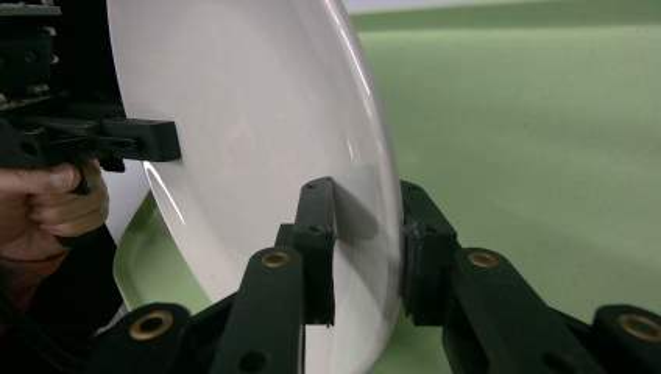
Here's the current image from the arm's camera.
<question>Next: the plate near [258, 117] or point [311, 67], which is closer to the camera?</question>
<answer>point [311, 67]</answer>
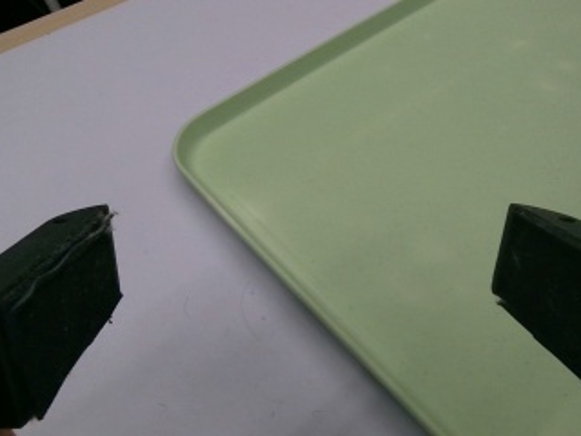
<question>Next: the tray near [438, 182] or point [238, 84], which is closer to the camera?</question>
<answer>the tray near [438, 182]</answer>
